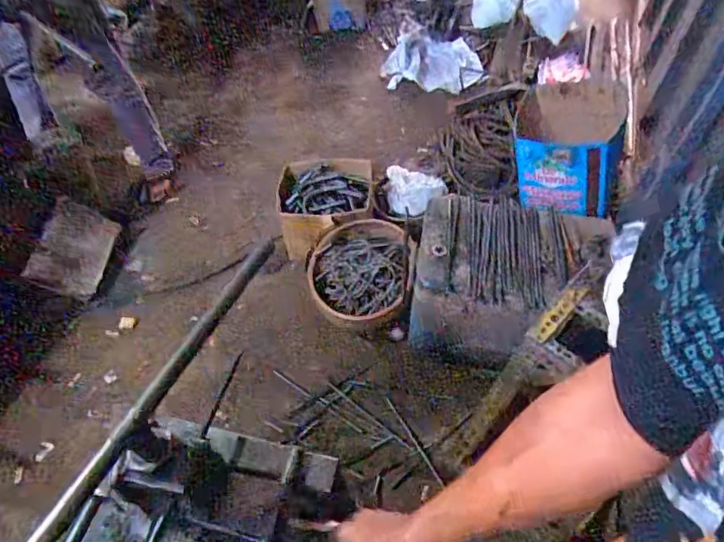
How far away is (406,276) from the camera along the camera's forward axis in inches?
58.42

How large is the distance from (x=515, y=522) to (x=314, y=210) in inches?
50.03

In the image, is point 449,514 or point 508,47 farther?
point 508,47

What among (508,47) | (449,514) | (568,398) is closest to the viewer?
(568,398)

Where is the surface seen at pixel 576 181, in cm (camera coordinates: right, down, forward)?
(68.5, -28.6, 165.6)

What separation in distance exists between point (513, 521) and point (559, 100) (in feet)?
5.937

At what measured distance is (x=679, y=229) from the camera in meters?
0.290

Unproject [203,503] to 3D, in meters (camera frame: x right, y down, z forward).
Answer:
(-0.184, 0.270, 0.603)

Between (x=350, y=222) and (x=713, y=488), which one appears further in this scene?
(x=350, y=222)

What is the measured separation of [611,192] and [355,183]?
0.849 meters

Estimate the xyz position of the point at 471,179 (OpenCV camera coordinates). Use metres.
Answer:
(0.382, -0.320, 1.808)

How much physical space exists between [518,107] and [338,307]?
103.4 centimetres

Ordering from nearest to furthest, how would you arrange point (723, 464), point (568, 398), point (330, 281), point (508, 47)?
1. point (723, 464)
2. point (568, 398)
3. point (330, 281)
4. point (508, 47)

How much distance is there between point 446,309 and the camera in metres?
1.253

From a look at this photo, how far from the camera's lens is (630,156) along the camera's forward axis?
70.33 inches

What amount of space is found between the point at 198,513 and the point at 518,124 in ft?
5.566

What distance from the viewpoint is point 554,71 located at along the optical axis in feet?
7.397

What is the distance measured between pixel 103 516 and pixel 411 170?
139.8 cm

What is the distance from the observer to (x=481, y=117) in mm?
1900

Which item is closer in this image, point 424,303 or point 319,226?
point 424,303

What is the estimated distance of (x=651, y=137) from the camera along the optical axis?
1781 millimetres

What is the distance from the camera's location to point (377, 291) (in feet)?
4.860

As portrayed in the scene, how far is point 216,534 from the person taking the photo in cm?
60.5
